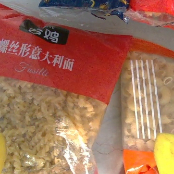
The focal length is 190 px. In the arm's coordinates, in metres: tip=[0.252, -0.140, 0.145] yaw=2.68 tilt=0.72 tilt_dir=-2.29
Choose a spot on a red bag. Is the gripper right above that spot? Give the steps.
Red bag: at (30, 101)
Where the gripper would land: (59, 131)
Offset right in the image: about -0.027 m
Offset up in the image: about 0.028 m
Image right, in the arm's axes = (cos(yaw), sin(yaw)) = (cos(2.68), sin(2.68)) = (-0.895, 0.445)
Image up, in the arm's axes = (-sin(yaw), cos(yaw)) = (-0.445, -0.895)
Move = offset right * image right + offset up * image up = -0.027 * (-0.895, 0.445) + 0.028 * (-0.445, -0.895) = (0.012, -0.037) m
New position = tip + move = (0.252, -0.140) + (0.012, -0.037) = (0.264, -0.177) m
Length of the move = sqrt(0.012^2 + (-0.037)^2) = 0.039 m
Lined up (within 0.02 m)? 0.039 >= 0.02, so no
